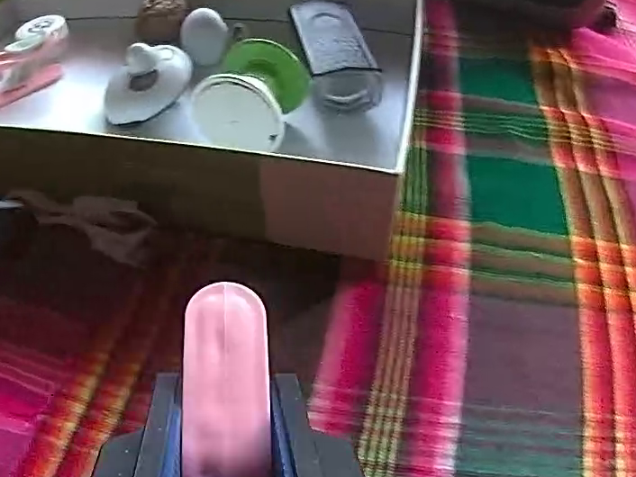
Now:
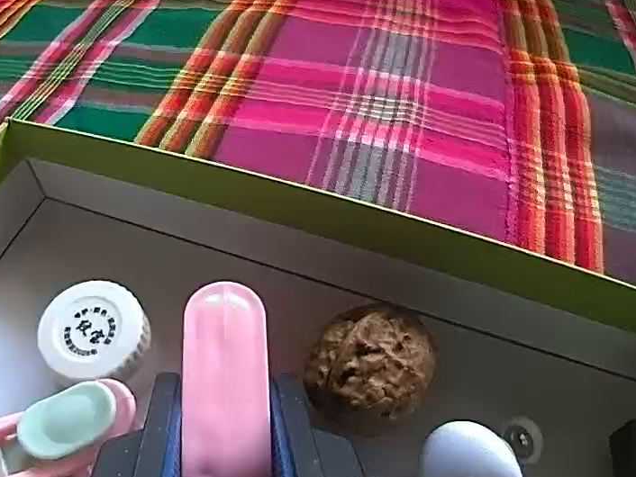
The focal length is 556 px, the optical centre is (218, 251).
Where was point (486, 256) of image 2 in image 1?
out of view
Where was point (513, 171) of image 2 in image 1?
out of view
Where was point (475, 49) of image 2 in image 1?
out of view
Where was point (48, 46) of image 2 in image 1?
out of view
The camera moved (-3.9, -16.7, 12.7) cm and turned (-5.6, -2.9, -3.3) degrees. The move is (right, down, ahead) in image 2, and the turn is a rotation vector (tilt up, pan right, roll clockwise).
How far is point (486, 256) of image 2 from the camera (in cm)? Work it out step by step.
Same point in image 1: out of view, so can't triangulate
Depth by eye ≈ 10.9 cm
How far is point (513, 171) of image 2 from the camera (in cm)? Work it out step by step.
Same point in image 1: out of view, so can't triangulate
Depth by eye ≈ 16.3 cm
